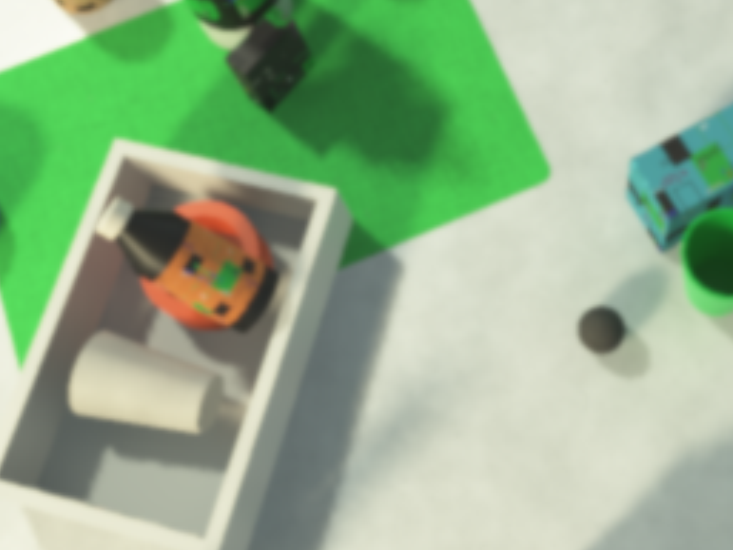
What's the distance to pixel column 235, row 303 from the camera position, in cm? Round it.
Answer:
92
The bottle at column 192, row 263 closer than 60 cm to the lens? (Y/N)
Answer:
N
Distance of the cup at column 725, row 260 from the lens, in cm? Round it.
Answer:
96
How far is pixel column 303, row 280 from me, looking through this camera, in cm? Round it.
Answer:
95
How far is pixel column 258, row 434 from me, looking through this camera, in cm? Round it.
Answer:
93
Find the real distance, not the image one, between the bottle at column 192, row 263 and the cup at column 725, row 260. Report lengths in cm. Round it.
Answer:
44
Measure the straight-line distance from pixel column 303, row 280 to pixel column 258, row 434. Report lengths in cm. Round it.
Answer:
12
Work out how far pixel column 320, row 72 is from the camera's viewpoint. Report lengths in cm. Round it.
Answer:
108
